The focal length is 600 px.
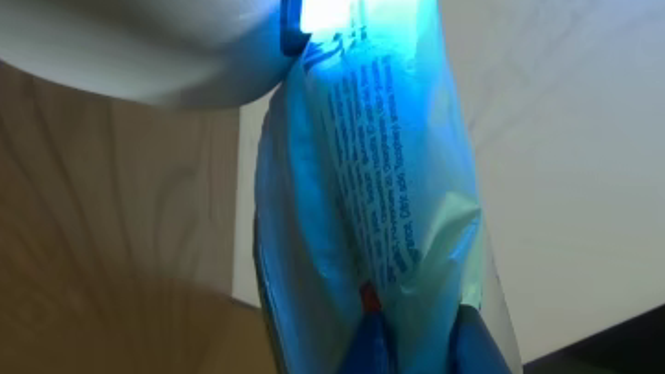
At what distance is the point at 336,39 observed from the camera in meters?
0.100

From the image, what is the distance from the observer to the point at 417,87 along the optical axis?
0.310 ft

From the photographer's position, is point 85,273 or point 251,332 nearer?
point 85,273

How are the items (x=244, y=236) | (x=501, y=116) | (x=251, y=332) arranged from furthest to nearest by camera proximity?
(x=251, y=332)
(x=244, y=236)
(x=501, y=116)

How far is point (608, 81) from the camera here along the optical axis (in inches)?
10.85

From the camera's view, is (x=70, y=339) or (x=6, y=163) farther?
(x=70, y=339)

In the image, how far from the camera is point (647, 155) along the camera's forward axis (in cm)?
31.1

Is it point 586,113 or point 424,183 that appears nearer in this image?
point 424,183

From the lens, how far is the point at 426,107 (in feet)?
0.309

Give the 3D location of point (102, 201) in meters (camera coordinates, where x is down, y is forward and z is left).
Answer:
(0.005, 0.261, 0.093)

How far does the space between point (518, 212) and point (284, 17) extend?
0.339 m

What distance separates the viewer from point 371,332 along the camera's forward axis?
0.270 feet

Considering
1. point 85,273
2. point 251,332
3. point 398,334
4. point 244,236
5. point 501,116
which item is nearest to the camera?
point 398,334

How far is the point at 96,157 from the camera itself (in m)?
0.237

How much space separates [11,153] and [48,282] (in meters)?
0.084

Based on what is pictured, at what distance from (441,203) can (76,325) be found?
0.257m

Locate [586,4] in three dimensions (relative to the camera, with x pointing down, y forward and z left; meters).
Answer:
(-0.079, 0.243, -0.111)

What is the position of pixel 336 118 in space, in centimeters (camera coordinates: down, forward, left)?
(-1.1, 9.9, -0.1)

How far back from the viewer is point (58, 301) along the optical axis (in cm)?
26.4

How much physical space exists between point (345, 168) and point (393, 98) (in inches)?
0.54

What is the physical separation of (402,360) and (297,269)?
2.8cm

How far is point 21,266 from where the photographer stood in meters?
0.217

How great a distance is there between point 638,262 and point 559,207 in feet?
0.273
